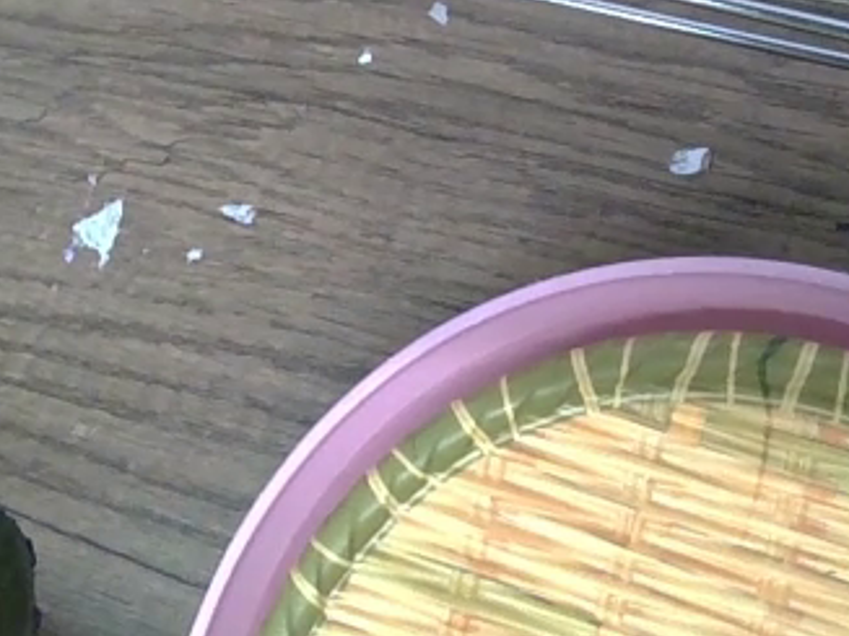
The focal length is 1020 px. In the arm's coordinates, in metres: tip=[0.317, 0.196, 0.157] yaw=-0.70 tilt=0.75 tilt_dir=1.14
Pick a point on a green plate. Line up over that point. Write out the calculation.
Green plate: at (359, 525)
Where the gripper would land: (632, 529)
Error right in the picture ≈ -0.050 m
Error up in the picture ≈ -0.001 m
Picture right, in the arm's axes = (cos(yaw), sin(yaw)) = (cos(-0.70), sin(-0.70)) = (0.765, -0.644)
Picture up, in the arm's axes = (-sin(yaw), cos(yaw)) = (0.644, 0.765)
Move = error right × picture right + error up × picture up = -0.050 × (0.765, -0.644) + (-0.001) × (0.644, 0.765) = (-0.039, 0.031) m
Target = tip + move = (0.317, 0.196) + (-0.039, 0.031) = (0.278, 0.227) m
Length of the move = √((-0.039)² + 0.031²) = 0.050 m
Lined up already (within 0.02 m)? 0.050 ≥ 0.02, so no
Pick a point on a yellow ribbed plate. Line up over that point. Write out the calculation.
Yellow ribbed plate: at (702, 619)
Where the gripper would land: (632, 529)
Error right in the picture ≈ 0.012 m
Error up in the picture ≈ -0.016 m
Picture right, in the arm's axes = (cos(yaw), sin(yaw)) = (cos(-0.70), sin(-0.70)) = (0.765, -0.644)
Picture up, in the arm's axes = (-sin(yaw), cos(yaw)) = (0.644, 0.765)
Move = error right × picture right + error up × picture up = 0.012 × (0.765, -0.644) + (-0.016) × (0.644, 0.765) = (-0.001, -0.020) m
Target = tip + move = (0.317, 0.196) + (-0.001, -0.020) = (0.316, 0.176) m
Length of the move = √((-0.001)² + (-0.020)²) = 0.02002 m
Lined up already (within 0.02 m)? 0.02002 ≥ 0.02, so no
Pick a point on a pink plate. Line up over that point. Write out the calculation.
Pink plate: at (702, 292)
Where the gripper would land: (632, 529)
Error right in the picture ≈ 0.015 m
Error up in the picture ≈ 0.043 m
Picture right, in the arm's axes = (cos(yaw), sin(yaw)) = (cos(-0.70), sin(-0.70)) = (0.765, -0.644)
Picture up, in the arm's axes = (-sin(yaw), cos(yaw)) = (0.644, 0.765)
Move = error right × picture right + error up × picture up = 0.015 × (0.765, -0.644) + 0.043 × (0.644, 0.765) = (0.039, 0.023) m
Target = tip + move = (0.317, 0.196) + (0.039, 0.023) = (0.356, 0.219) m
Length of the move = √(0.039² + 0.023²) = 0.045 m
Lined up already (within 0.02 m)? 0.045 ≥ 0.02, so no
